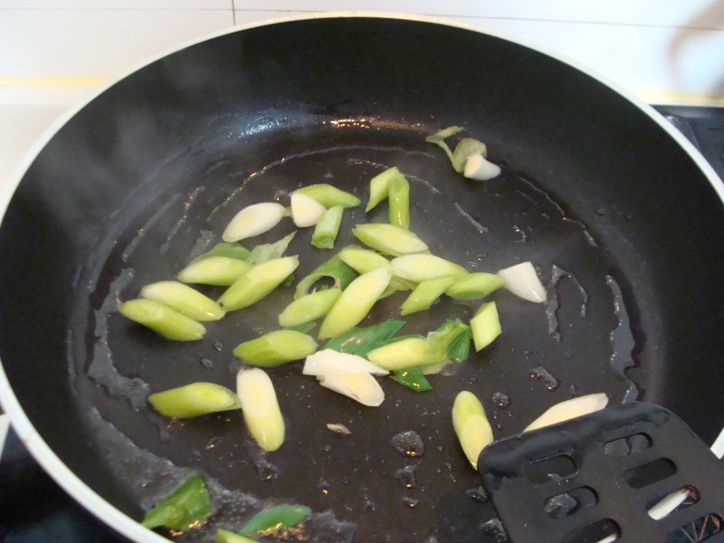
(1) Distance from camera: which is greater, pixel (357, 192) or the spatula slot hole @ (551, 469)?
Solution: The farther one is pixel (357, 192).
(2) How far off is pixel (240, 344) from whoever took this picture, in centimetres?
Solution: Roughly 39.5 centimetres from the viewpoint.
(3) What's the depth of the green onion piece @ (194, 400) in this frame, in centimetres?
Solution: Its depth is about 37.1 centimetres.
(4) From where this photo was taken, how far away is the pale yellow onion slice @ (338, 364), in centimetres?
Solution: That's 38.3 centimetres.
